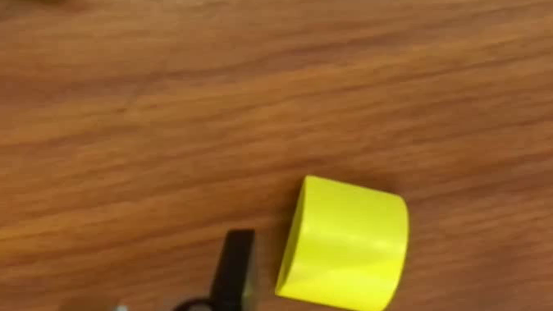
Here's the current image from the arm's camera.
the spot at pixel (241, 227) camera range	7 inches.
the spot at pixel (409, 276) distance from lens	7 inches.
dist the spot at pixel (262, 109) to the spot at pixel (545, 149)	3 inches.
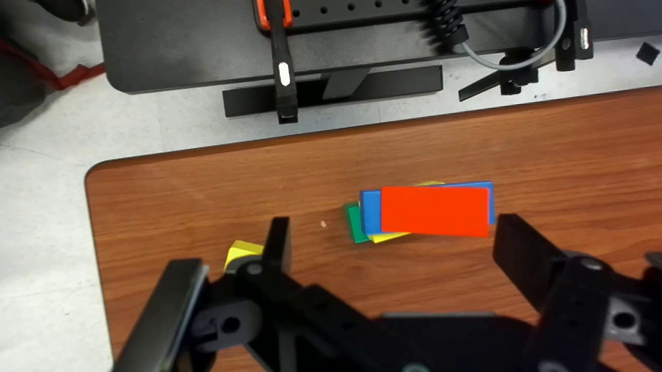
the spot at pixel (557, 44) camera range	14 inches.
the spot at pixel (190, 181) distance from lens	13 inches.
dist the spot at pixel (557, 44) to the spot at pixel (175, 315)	16 inches.
